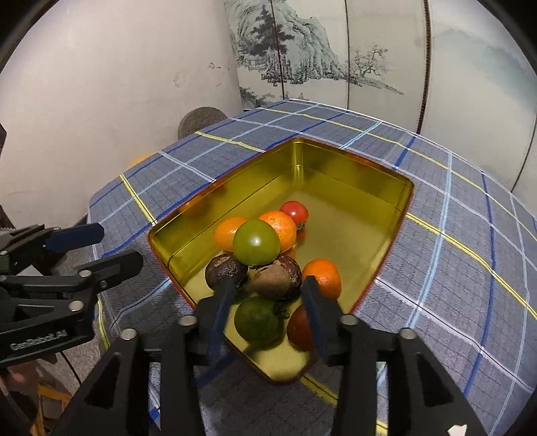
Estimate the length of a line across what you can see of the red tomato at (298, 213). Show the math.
Real size ~ 2.8 cm
Endpoints: (286, 202), (306, 221)
Apparent size = sqrt((306 - 286)**2 + (221 - 202)**2) = 28 px
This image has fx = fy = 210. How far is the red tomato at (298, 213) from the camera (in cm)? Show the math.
Depth = focal length * real size / apparent size = 210 * 2.8 / 28 = 21.0 cm
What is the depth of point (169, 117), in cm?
131.5
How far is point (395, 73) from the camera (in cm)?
56.1
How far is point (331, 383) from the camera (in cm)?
11.7
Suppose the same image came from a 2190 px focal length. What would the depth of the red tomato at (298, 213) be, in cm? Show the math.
Depth = focal length * real size / apparent size = 2190 * 2.8 / 28 = 219.0 cm
